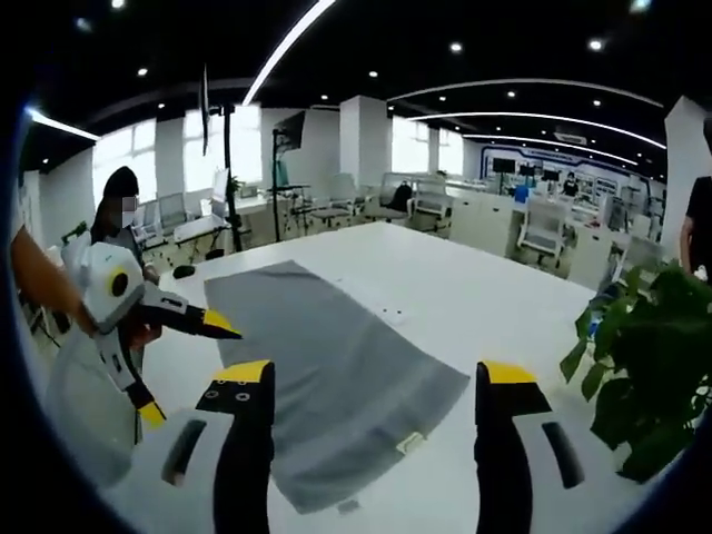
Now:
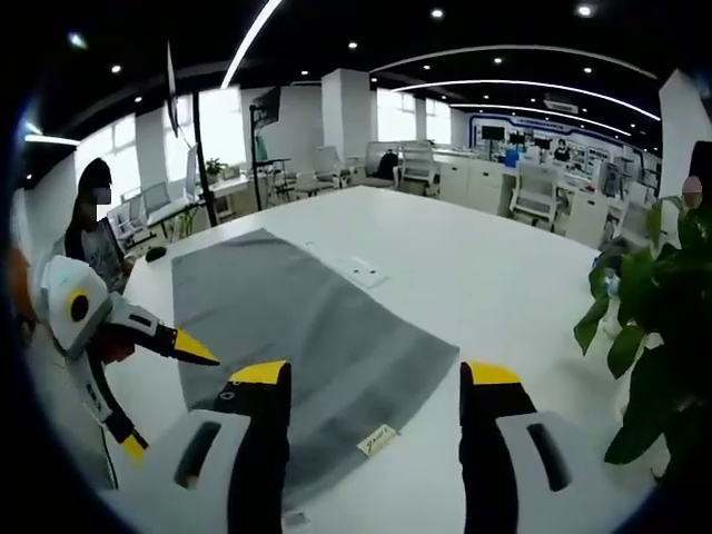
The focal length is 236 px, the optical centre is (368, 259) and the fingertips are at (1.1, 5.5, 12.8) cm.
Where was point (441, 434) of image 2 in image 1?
[458, 439]
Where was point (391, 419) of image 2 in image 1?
[419, 428]
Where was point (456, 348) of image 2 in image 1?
[468, 376]
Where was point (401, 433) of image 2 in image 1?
[427, 438]
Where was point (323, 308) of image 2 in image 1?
[361, 343]
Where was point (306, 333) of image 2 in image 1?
[348, 362]
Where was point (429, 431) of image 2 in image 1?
[448, 436]
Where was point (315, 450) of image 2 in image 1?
[363, 449]
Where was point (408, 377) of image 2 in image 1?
[432, 397]
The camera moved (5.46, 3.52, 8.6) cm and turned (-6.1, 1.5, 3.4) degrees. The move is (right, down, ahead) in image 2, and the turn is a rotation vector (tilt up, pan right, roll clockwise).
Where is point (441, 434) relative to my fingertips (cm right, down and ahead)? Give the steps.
Match in image 1: (458, 439)
Lens distortion: too large to triangulate
Estimated depth ~ 18.5 cm
Right of the camera ~ 7.4 cm
Down from the camera ~ 18.0 cm
Offset = (right, down, depth) - fingertips = (7.4, 18.0, 18.5) - (1.1, 5.5, 12.8) = (6.3, 12.5, 5.7) cm
Would the fingertips close on that exact spot? no
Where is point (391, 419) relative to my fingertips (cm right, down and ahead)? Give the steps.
Match in image 1: (419, 428)
Lens distortion: too large to triangulate
Estimated depth ~ 20.8 cm
Right of the camera ~ 2.4 cm
Down from the camera ~ 17.0 cm
Offset = (right, down, depth) - fingertips = (2.4, 17.0, 20.8) - (1.1, 5.5, 12.8) = (1.3, 11.5, 8.0) cm
Would the fingertips close on that exact spot? no
